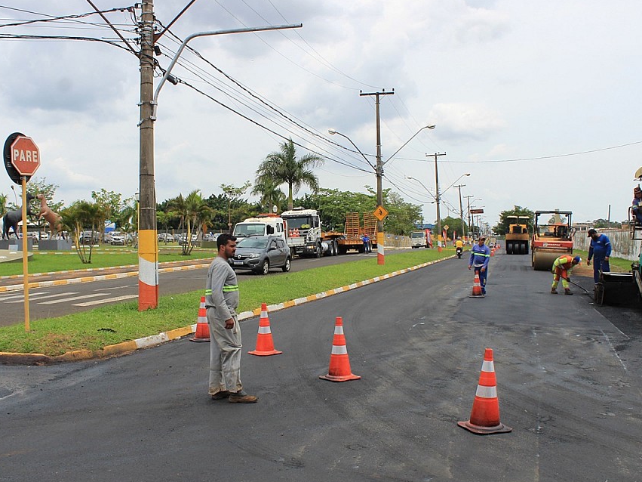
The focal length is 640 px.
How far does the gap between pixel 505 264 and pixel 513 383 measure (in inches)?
1169

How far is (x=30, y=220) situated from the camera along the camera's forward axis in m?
62.7

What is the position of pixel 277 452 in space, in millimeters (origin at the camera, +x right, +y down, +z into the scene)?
(-363, 1781, 5310)

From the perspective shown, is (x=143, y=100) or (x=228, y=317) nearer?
(x=228, y=317)

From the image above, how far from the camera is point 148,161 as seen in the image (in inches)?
533

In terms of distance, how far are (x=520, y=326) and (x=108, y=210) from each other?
31974 millimetres

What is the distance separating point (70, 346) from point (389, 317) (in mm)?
6985

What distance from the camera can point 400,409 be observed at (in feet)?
22.1

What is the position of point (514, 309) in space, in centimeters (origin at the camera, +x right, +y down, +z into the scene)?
(462, 164, 1550)

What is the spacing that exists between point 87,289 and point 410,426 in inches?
634

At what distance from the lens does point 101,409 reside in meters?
6.65

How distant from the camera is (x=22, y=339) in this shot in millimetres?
9751

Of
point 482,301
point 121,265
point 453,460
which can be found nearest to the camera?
point 453,460

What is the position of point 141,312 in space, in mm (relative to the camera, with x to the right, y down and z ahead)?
(-3749, 1488, 13108)

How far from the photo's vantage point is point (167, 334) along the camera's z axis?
36.7 feet

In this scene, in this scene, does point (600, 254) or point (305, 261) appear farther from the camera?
point (305, 261)

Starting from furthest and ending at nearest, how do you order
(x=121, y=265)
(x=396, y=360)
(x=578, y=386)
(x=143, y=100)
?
(x=121, y=265)
(x=143, y=100)
(x=396, y=360)
(x=578, y=386)

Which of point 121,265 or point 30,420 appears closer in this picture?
point 30,420

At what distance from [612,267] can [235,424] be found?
28.7 m

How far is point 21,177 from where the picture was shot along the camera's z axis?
10326 mm

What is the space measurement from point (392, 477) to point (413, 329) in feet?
24.9

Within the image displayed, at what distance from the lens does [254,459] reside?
5.14 metres

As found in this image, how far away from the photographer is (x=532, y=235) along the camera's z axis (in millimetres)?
32230
